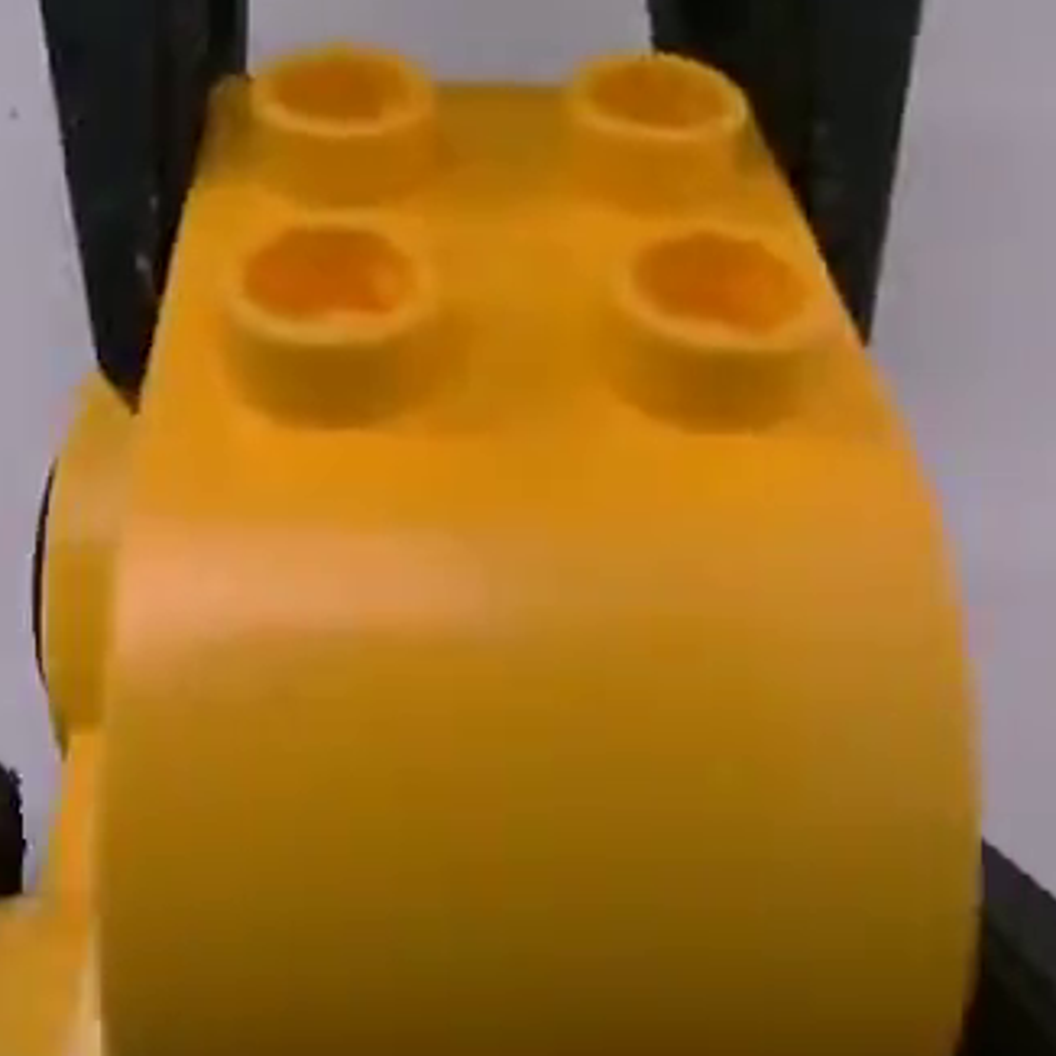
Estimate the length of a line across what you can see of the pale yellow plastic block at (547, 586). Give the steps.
Physical size ≈ 3.3 cm
Opposite edges: (114, 586), (950, 586)
Apparent size = 950 - 114 = 836 px
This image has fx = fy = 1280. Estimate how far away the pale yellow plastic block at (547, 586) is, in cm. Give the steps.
Depth = focal length · physical size / apparent size = 1280 · 3.3 / 836 = 5.1 cm
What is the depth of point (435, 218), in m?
0.07
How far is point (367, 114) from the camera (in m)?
0.07
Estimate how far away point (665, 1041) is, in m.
0.05
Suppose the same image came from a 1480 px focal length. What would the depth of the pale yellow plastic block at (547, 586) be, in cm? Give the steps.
Depth = focal length · physical size / apparent size = 1480 · 3.3 / 836 = 5.8 cm
